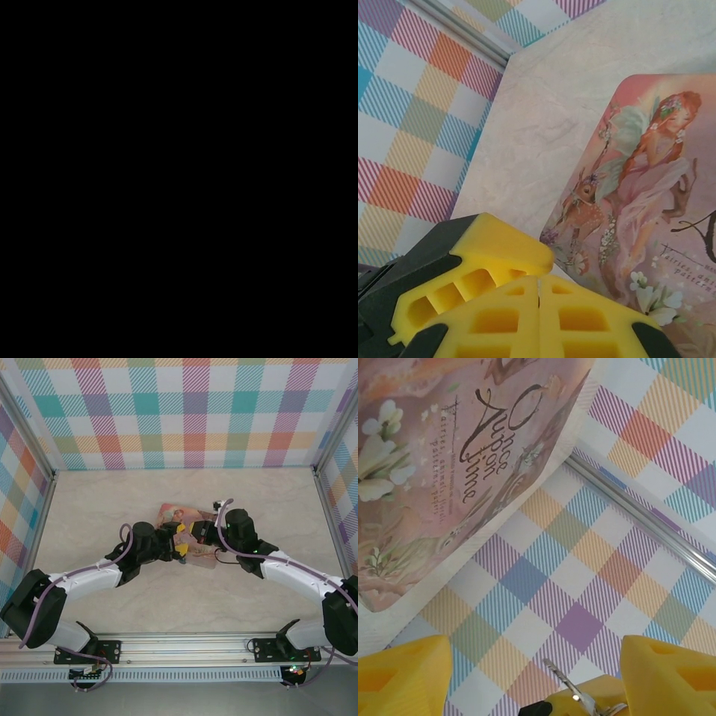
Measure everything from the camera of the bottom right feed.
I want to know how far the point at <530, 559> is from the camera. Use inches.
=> 29 in
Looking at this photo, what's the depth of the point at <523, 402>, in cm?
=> 14 cm
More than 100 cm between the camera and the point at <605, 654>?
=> No
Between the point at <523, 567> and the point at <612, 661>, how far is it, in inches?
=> 12 in
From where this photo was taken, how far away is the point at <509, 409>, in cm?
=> 14 cm
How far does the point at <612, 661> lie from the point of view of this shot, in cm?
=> 70 cm
